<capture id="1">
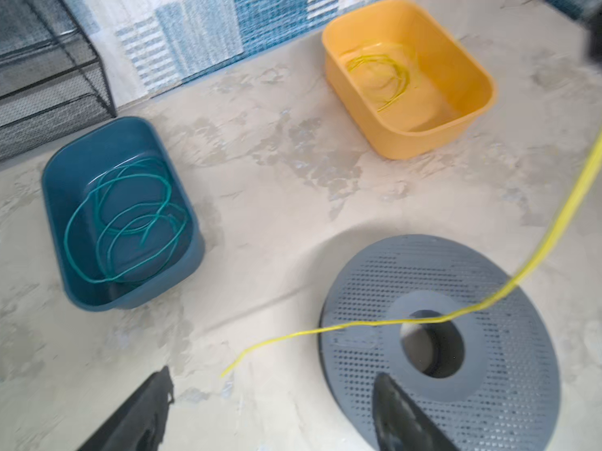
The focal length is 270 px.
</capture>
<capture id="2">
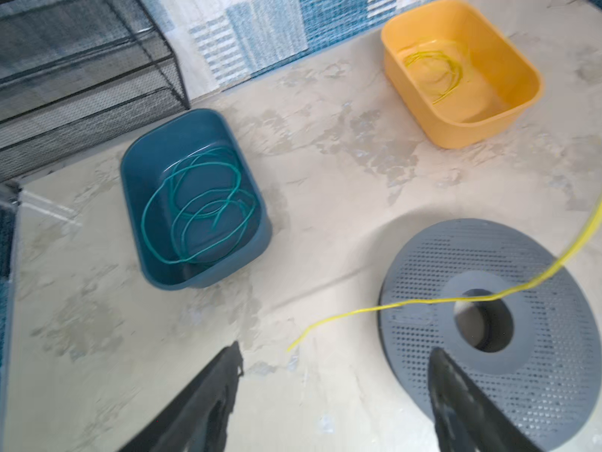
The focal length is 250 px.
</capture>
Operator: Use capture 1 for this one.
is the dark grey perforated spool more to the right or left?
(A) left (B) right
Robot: (B) right
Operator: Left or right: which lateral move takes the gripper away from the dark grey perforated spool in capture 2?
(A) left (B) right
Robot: (A) left
